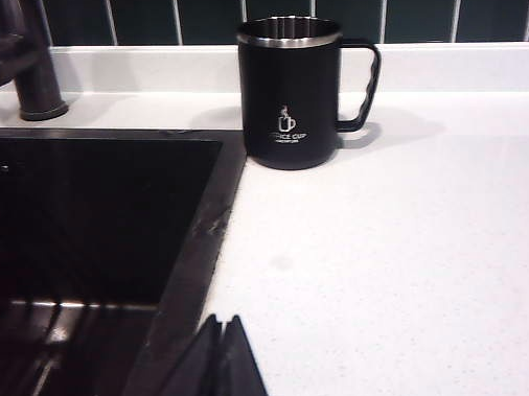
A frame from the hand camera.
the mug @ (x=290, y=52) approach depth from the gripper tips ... 28.0 centimeters
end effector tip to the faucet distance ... 44.7 centimeters
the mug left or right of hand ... right
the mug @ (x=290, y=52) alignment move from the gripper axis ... 1.5 centimeters right, 4.2 centimeters down
